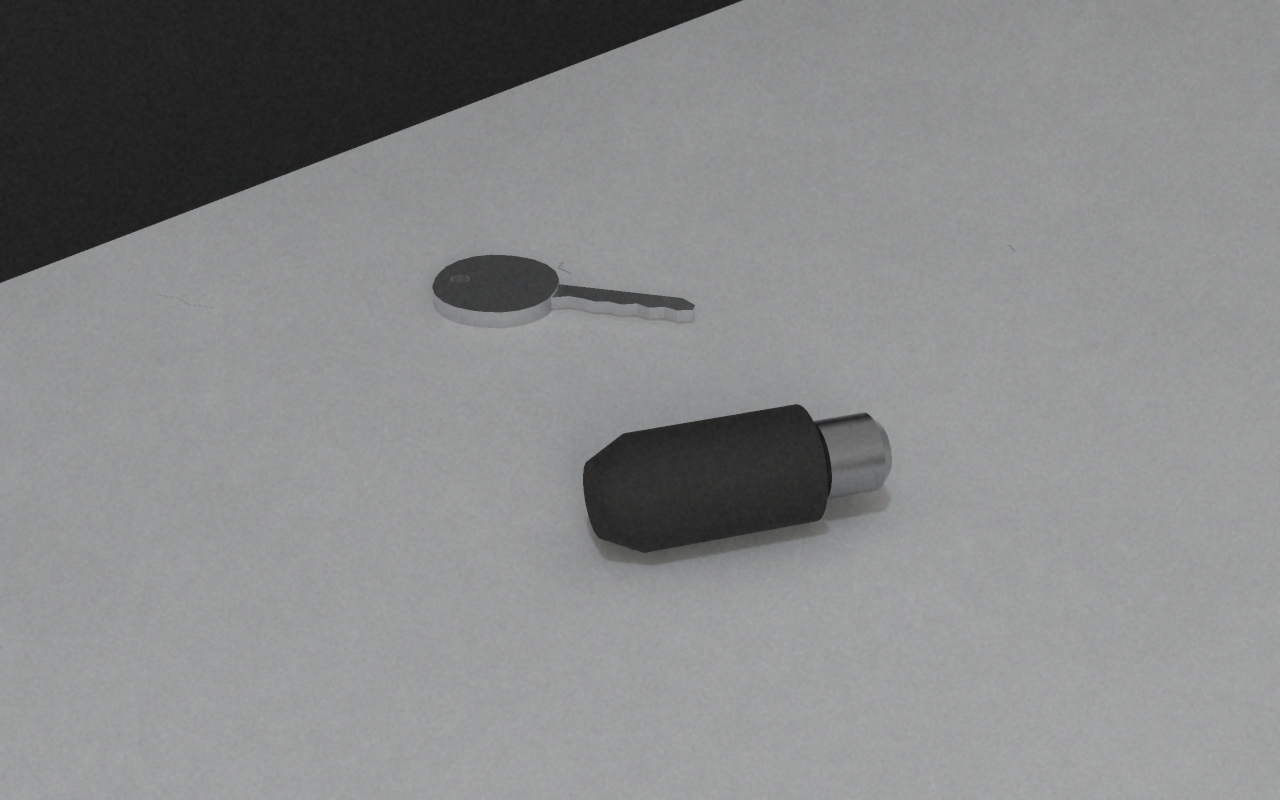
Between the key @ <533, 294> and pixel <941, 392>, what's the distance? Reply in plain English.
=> The distance of the key @ <533, 294> from pixel <941, 392> is about 85 millimetres.
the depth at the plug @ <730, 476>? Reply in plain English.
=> The distance from the camera to the plug @ <730, 476> is 404 millimetres.
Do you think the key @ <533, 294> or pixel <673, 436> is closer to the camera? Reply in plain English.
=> Of the two, the key @ <533, 294> and pixel <673, 436>, the one nearest the camera is pixel <673, 436>.
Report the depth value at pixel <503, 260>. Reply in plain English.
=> Pixel <503, 260> has a depth from the camera of 501 millimetres.
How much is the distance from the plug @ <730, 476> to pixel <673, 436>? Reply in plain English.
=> The estimated distance from pixel <673, 436> to the plug @ <730, 476> is 12 millimetres.
